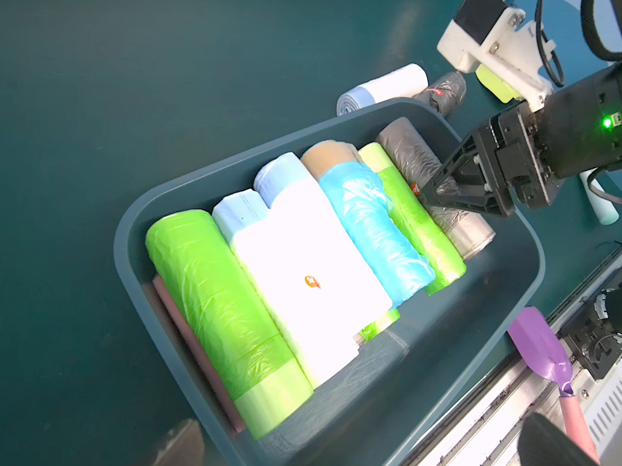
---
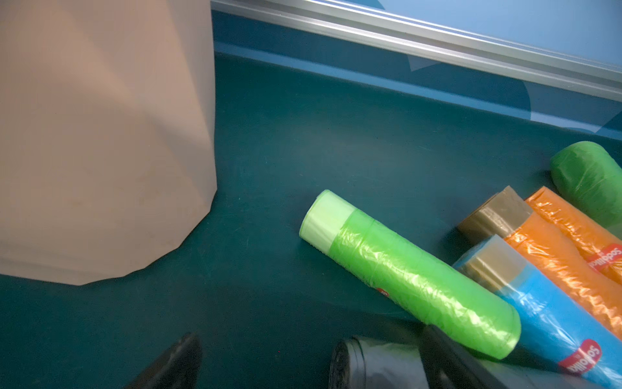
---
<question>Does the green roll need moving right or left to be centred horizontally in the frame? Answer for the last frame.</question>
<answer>left</answer>
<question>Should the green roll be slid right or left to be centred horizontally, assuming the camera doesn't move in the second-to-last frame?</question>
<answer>right</answer>
